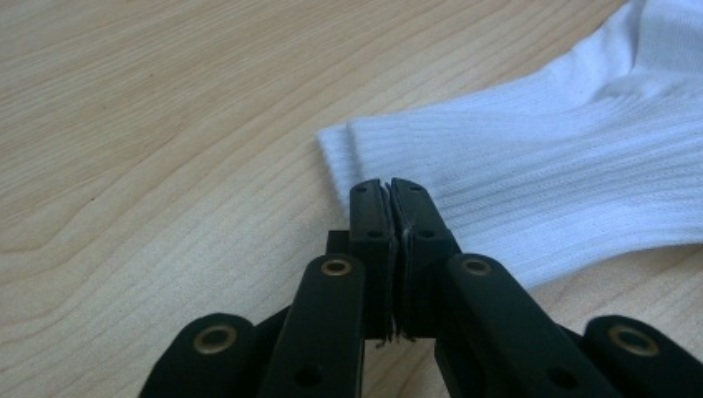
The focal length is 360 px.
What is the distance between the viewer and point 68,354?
0.364 feet

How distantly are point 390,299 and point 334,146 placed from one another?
0.066m

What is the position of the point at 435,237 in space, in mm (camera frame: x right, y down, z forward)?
(17, 8, 76)

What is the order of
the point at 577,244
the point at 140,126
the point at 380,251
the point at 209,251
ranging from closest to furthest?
the point at 380,251
the point at 577,244
the point at 209,251
the point at 140,126

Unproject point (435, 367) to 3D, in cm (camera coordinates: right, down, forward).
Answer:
(2.4, 4.9, 10.5)

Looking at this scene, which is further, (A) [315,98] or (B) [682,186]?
(A) [315,98]

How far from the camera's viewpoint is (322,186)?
0.424ft

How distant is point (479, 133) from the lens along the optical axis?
12.7 centimetres

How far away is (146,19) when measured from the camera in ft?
0.562

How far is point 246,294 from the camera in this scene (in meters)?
0.117

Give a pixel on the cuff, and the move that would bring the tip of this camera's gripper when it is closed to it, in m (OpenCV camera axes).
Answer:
[531, 166], offset (0.046, -0.018, -0.002)

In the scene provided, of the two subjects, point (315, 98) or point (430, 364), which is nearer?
point (430, 364)

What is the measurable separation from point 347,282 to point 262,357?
0.019m

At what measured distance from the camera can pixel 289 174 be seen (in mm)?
134

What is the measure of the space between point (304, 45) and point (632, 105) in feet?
0.425

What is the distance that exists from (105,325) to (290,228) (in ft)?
0.217

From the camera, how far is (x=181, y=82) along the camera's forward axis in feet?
0.506

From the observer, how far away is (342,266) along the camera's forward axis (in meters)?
0.073
